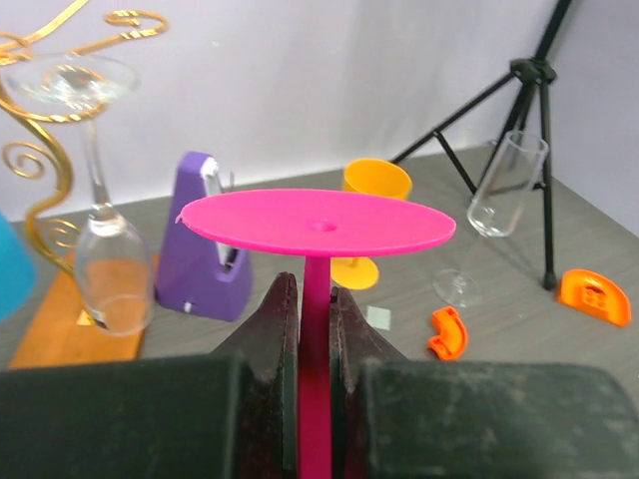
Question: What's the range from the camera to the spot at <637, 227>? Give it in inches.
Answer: Somewhere near 31.5 inches.

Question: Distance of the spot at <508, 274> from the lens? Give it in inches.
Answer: It's about 26.3 inches away.

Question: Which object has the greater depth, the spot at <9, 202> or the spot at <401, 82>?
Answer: The spot at <401, 82>.

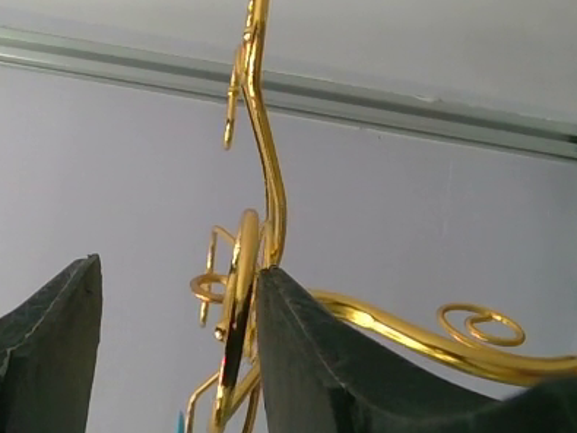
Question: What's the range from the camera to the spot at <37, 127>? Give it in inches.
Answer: Somewhere near 23.1 inches.

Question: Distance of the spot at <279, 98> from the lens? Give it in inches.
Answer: It's about 24.3 inches away.

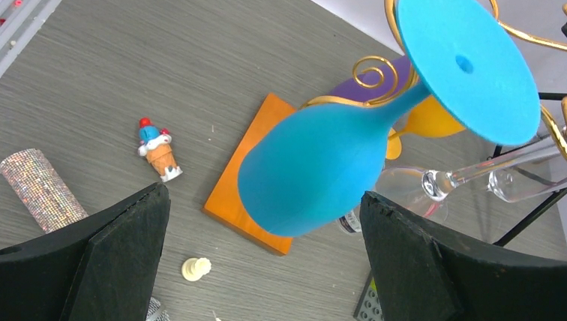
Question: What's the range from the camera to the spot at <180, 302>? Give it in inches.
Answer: Somewhere near 14.1 inches.

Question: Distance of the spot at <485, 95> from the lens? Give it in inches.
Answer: It's about 4.8 inches away.

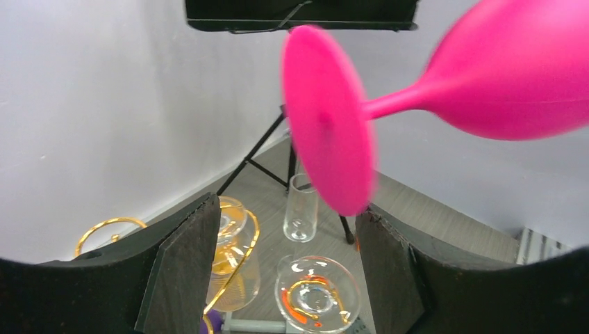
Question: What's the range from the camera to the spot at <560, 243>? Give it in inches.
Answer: Somewhere near 28.7 inches.

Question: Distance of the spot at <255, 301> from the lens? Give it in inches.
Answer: It's about 22.4 inches away.

